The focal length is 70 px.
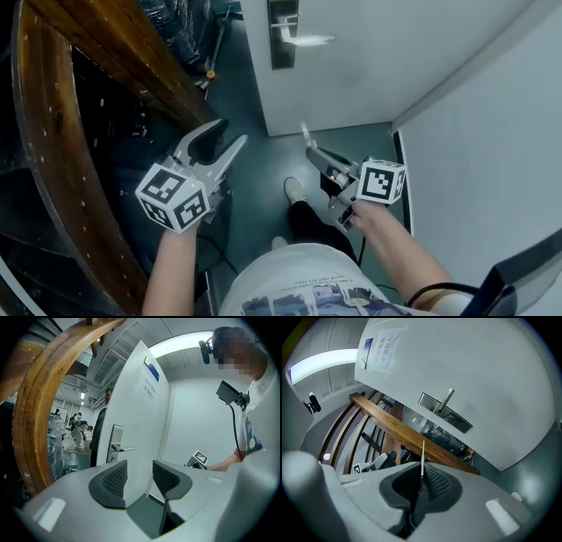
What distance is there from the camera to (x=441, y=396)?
304 mm

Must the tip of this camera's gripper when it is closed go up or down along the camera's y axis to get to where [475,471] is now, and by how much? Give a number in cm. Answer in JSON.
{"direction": "down", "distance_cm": 50.0}

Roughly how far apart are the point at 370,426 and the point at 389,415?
77.21 inches

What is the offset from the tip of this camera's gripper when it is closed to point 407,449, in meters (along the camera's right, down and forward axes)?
(-0.294, 0.351, 1.158)

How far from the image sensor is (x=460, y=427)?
34.8 cm

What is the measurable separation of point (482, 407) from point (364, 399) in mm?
1270

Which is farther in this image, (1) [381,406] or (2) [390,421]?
(1) [381,406]

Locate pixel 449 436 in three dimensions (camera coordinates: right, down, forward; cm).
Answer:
(46.8, 11.5, 108.2)

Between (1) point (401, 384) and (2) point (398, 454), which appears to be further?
(2) point (398, 454)

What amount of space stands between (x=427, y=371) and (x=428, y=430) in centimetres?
91.9

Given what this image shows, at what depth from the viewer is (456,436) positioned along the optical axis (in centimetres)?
39.3

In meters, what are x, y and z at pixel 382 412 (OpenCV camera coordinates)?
(-0.467, -0.194, 0.700)

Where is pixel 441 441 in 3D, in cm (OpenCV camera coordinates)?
(32.0, 20.0, 110.9)

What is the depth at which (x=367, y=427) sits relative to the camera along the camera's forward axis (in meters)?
1.925

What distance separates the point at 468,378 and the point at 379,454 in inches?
89.39

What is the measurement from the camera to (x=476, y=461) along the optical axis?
2.792 ft

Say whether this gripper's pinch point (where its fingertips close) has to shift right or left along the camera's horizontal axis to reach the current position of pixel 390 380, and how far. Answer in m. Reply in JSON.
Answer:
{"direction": "left", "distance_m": 0.201}

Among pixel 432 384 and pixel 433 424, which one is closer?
pixel 432 384

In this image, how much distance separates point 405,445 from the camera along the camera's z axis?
720 mm

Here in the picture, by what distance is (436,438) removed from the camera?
1.113 metres

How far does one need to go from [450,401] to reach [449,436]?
2.888 feet

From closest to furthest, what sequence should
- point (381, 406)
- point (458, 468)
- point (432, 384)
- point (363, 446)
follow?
point (432, 384), point (458, 468), point (363, 446), point (381, 406)

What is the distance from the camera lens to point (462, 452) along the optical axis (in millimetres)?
1141

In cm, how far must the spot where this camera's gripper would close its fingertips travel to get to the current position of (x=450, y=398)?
31.5

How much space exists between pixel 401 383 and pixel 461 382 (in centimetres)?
32.6

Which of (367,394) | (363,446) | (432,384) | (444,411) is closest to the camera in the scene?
(432,384)

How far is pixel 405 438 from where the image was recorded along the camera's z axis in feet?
2.077
